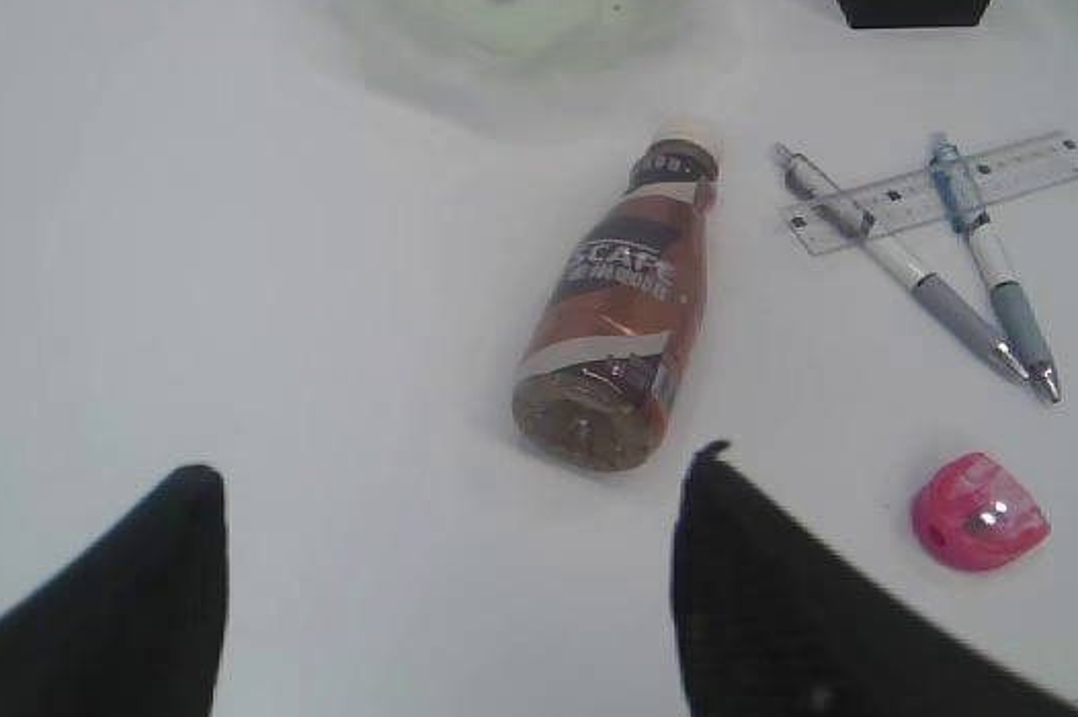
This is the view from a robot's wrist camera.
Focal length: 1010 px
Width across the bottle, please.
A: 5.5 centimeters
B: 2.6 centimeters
A

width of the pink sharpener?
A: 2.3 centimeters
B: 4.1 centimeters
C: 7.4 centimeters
B

